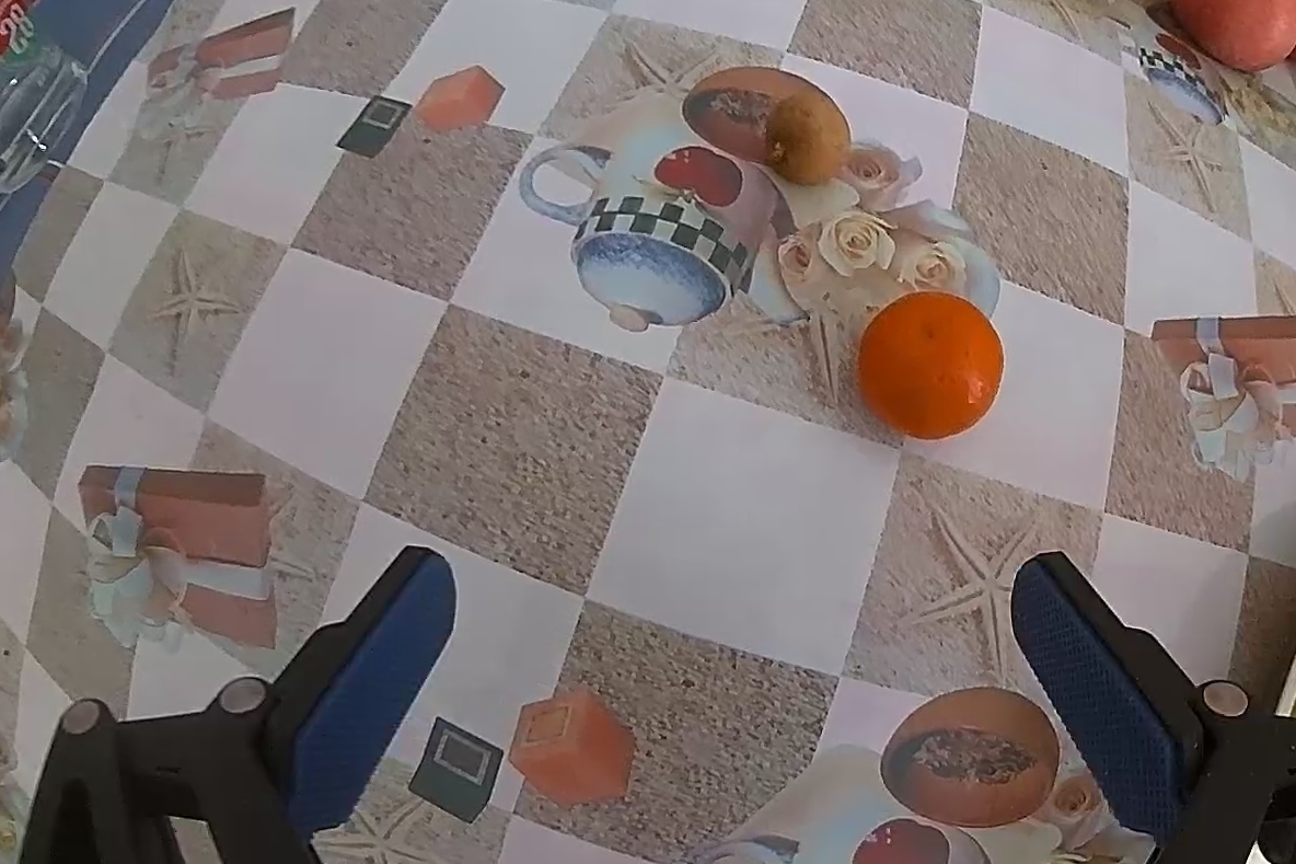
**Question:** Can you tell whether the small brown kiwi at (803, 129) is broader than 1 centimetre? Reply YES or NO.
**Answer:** YES

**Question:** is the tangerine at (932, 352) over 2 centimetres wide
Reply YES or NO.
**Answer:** YES

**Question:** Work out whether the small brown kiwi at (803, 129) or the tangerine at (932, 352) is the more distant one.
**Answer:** The small brown kiwi

